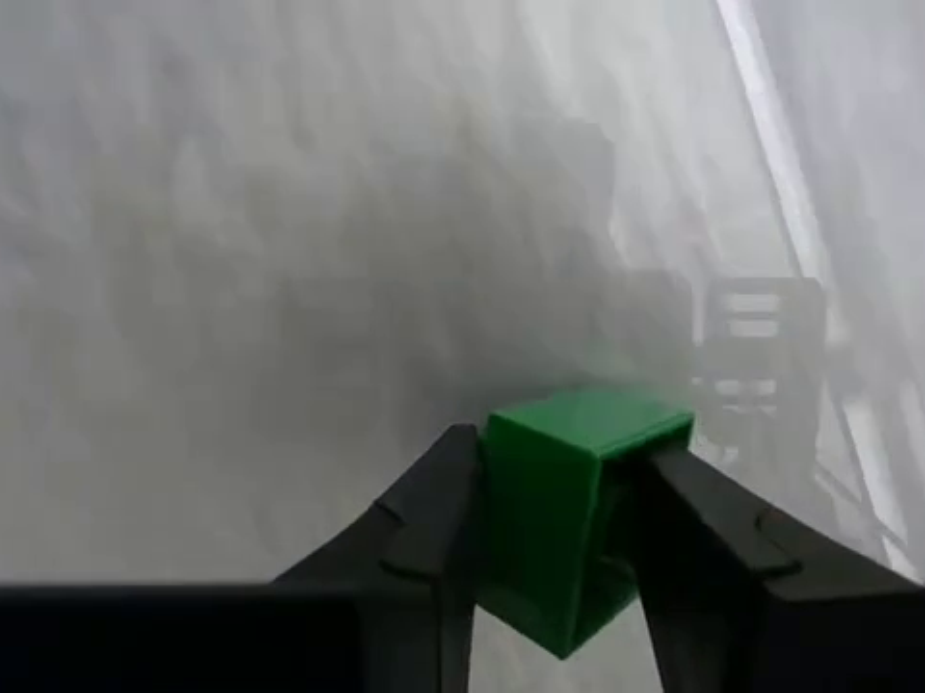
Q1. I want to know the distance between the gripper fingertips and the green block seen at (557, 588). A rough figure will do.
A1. 24 millimeters away.

